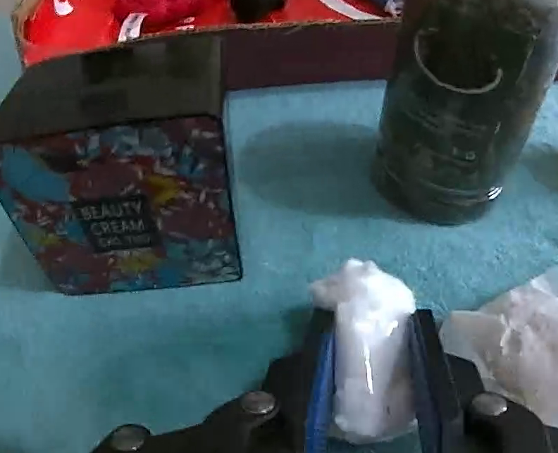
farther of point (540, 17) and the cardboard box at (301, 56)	the cardboard box at (301, 56)
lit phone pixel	not in view
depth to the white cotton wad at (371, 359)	4 inches
